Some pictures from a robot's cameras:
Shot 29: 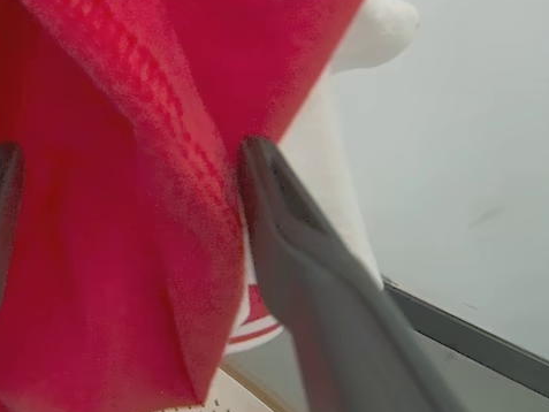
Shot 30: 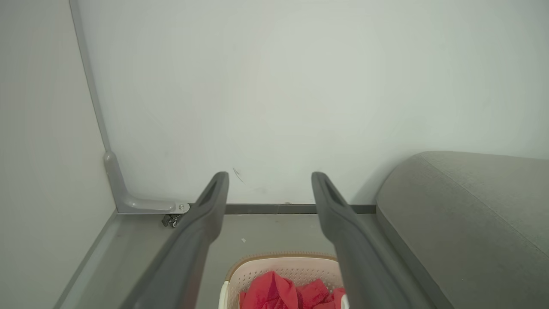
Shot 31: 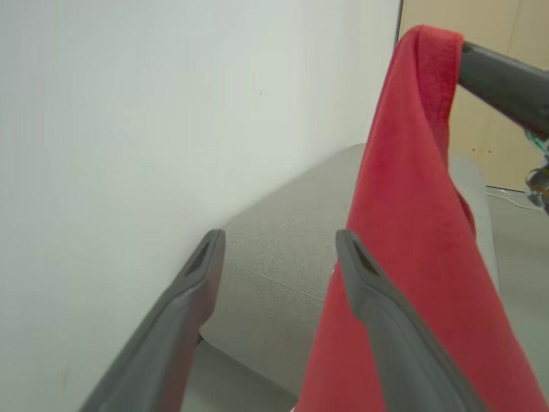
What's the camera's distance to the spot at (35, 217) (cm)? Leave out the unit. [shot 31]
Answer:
39
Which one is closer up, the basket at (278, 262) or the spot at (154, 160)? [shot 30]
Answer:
basket at (278, 262)
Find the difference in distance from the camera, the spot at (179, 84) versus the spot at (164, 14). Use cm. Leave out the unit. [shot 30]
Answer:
8
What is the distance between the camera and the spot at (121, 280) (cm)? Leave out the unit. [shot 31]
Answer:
53
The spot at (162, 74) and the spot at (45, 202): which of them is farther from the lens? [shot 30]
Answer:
spot at (162, 74)
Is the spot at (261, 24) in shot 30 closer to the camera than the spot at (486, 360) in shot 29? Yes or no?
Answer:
yes
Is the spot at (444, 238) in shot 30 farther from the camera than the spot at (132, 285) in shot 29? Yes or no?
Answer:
yes
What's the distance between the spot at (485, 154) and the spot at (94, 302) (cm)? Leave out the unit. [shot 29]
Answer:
53
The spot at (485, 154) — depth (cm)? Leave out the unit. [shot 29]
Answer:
60
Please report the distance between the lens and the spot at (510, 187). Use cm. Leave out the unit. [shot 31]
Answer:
162
